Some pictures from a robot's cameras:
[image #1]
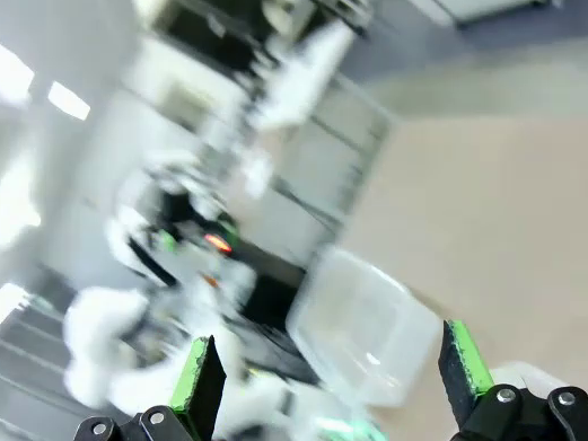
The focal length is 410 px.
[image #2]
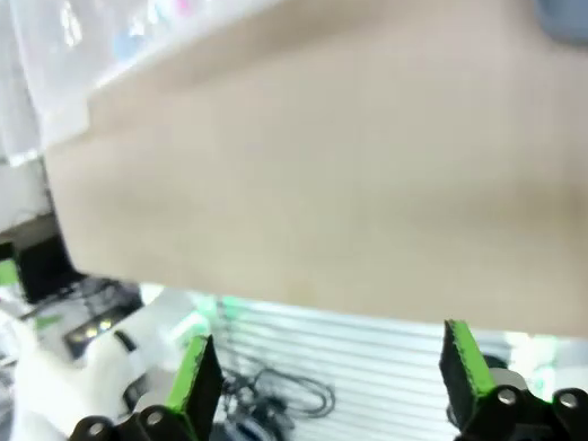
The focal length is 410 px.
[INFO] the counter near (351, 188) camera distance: 0.43 meters.
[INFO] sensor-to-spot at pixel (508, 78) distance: 0.32 meters.
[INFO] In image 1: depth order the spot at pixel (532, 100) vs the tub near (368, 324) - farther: The spot at pixel (532, 100).
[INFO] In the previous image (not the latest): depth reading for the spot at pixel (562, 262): 0.46 meters.
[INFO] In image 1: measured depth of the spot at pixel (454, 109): 2.35 meters.
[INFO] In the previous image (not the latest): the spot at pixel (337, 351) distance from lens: 0.84 meters.
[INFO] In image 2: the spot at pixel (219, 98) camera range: 0.48 meters.
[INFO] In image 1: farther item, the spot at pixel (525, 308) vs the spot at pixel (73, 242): The spot at pixel (73, 242).
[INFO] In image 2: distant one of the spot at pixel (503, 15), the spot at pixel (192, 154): The spot at pixel (192, 154).
